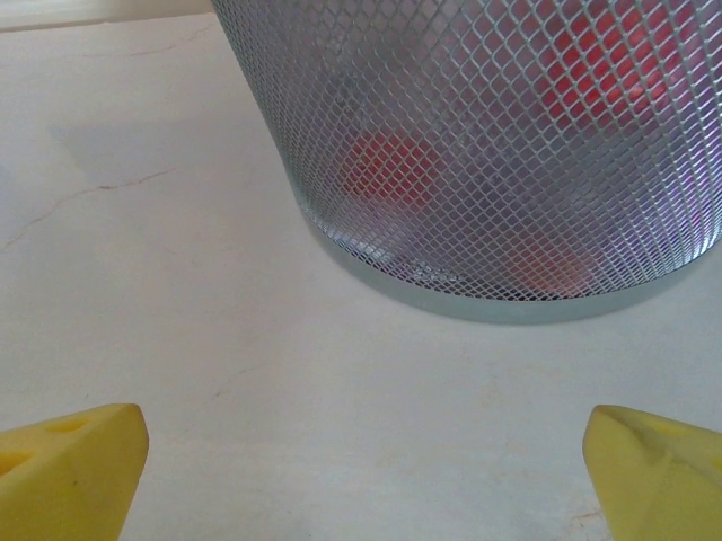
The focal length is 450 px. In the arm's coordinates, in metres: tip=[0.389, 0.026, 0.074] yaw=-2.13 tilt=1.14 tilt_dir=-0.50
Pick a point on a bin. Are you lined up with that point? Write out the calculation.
Bin: at (452, 112)
Spot straight below the gripper: (387, 492)
Error right in the picture ≈ 0.024 m
Error up in the picture ≈ 0.060 m
Picture right, in the arm's axes = (cos(yaw), sin(yaw)) = (cos(-2.13), sin(-2.13)) = (-0.531, -0.848)
Picture up, in the arm's axes = (-sin(yaw), cos(yaw)) = (0.848, -0.531)
Move = error right * picture right + error up * picture up = 0.024 * (-0.531, -0.848) + 0.060 * (0.848, -0.531) = (0.038, -0.052) m
Goal = tip + move = (0.389, 0.026) + (0.038, -0.052) = (0.427, -0.026) m
Distance to move = sqrt(0.038^2 + (-0.052)^2) = 0.064 m
Lined up (within 0.02 m)? 0.064 >= 0.02, so no
